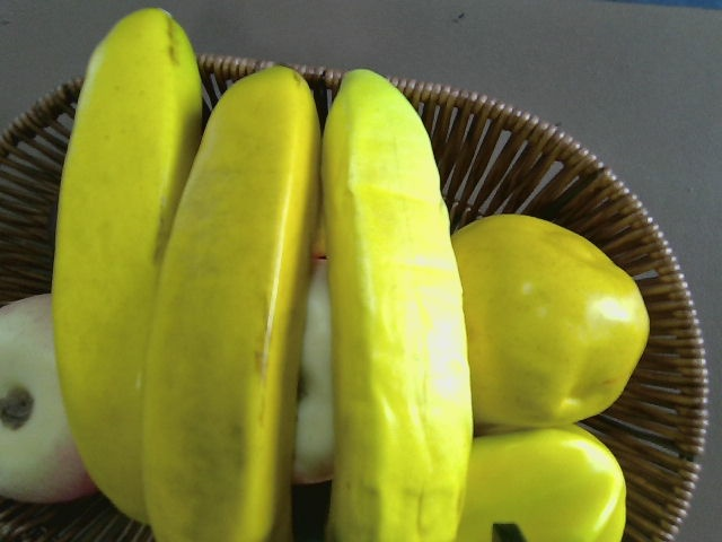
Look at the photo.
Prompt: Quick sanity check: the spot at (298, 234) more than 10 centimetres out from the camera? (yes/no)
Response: yes

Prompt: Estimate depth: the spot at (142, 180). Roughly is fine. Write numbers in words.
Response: fifteen centimetres

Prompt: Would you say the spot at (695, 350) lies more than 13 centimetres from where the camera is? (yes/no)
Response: yes

